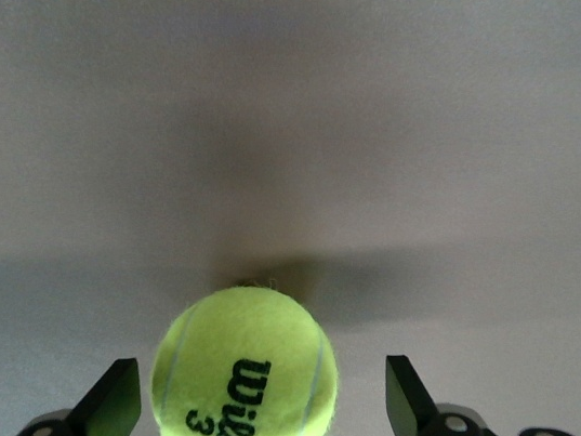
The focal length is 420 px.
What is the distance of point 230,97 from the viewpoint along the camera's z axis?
0.139 m

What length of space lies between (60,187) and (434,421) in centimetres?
14.8

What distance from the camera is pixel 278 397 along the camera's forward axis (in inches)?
5.02

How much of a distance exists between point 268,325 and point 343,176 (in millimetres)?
59

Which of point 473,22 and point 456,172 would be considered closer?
point 473,22

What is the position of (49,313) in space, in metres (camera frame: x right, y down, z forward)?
(-0.109, 0.043, 0.188)

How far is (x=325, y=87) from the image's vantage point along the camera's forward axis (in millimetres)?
137

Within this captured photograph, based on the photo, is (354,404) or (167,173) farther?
(354,404)

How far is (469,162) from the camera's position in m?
0.150

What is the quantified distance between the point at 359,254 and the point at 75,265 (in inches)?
4.65

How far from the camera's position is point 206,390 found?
0.128m

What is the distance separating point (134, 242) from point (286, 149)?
0.239ft

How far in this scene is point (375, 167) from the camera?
15.1cm

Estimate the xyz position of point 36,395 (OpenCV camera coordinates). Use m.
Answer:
(-0.131, 0.091, 0.215)

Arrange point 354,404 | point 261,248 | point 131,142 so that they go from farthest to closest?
point 354,404
point 261,248
point 131,142

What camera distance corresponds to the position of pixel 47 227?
165 mm

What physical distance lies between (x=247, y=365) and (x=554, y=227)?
12.8cm

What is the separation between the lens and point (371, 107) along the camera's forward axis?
140 mm

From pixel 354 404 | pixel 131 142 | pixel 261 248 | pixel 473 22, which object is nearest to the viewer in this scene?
pixel 473 22

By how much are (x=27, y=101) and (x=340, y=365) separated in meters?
0.169

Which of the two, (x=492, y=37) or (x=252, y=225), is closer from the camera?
(x=492, y=37)

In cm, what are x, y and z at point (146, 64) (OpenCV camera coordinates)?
(-4.7, -5.0, 13.4)

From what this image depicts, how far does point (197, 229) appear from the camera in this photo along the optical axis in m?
0.165
